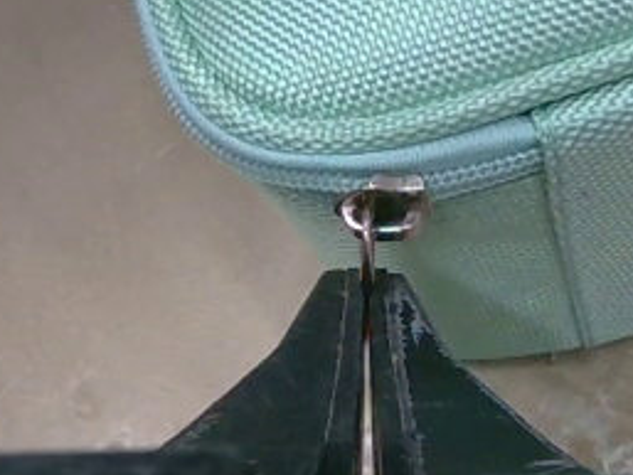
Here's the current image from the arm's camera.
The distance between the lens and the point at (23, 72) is 28.4 cm.
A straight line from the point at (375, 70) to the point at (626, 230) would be 5.4 cm long.
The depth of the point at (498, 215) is 14.4 cm.
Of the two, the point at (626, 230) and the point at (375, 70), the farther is the point at (626, 230).
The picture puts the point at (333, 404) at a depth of 9.3 cm.
